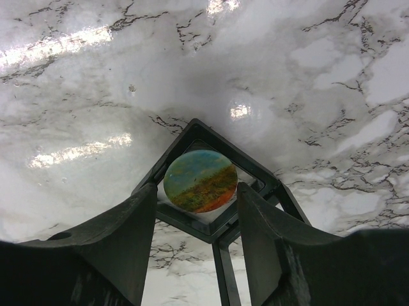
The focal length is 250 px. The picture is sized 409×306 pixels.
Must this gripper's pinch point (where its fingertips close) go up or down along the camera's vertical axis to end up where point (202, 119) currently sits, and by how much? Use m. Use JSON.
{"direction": "up", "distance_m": 0.040}

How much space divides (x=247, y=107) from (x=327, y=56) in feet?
0.165

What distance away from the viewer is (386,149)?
0.554ft

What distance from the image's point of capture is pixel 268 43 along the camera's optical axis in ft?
0.417

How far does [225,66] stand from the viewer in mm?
131

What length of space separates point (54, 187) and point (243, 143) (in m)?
0.121

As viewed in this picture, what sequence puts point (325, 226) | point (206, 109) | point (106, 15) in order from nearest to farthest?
point (106, 15) < point (206, 109) < point (325, 226)

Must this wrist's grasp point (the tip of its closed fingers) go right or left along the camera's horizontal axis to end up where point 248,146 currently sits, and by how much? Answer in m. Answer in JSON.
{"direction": "right", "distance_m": 0.033}

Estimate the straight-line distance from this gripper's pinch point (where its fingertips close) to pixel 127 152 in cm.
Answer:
4.6

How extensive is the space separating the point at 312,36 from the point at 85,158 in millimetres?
143

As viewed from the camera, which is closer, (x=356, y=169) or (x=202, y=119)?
(x=202, y=119)

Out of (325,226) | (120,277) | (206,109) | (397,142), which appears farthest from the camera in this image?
(325,226)

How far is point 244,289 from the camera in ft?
0.775

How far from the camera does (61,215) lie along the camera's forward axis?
16.8cm

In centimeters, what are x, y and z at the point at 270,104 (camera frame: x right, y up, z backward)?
(3.7, 2.9, -14.4)

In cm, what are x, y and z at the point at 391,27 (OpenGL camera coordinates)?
(9.6, 6.6, -12.9)

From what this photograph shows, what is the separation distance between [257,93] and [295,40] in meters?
0.032

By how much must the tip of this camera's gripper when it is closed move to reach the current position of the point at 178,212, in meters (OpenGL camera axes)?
(-0.013, -0.020, -0.021)

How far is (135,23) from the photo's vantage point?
116mm

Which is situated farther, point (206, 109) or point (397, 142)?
point (397, 142)

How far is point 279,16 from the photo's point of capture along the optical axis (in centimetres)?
12.1

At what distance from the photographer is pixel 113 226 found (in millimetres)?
84

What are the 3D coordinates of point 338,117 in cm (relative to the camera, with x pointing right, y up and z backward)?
(8.1, 2.3, -15.3)

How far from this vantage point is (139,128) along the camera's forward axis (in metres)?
0.143

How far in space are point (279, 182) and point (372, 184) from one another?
8.1cm
